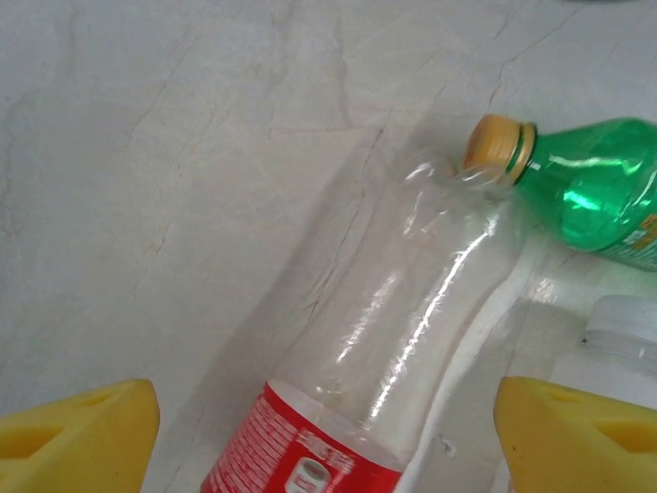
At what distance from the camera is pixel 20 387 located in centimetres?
17.9

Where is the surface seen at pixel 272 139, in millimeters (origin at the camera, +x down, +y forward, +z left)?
(-56, 207, 26)

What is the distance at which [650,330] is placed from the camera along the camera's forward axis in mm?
153

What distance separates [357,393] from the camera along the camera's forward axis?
0.142 metres

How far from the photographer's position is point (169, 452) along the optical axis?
17.9 centimetres

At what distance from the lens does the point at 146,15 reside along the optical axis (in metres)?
0.214

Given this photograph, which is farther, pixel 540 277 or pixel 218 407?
pixel 540 277

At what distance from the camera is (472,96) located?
219mm

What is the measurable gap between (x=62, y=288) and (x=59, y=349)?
1.11 inches

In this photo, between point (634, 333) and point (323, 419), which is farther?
point (634, 333)

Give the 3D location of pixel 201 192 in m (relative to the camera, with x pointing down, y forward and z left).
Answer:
(-0.027, 0.200, 0.060)

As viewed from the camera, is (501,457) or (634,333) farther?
(501,457)

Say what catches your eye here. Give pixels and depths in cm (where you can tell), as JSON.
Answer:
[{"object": "red-labelled bottle", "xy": [411, 298]}, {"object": "worktop", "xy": [154, 154], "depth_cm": 20.1}]

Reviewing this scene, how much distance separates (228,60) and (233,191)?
73 mm

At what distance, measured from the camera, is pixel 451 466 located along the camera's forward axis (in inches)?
7.34

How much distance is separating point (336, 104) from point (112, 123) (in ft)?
0.377

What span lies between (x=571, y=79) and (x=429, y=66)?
8.2cm

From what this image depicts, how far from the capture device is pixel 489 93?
0.220 meters
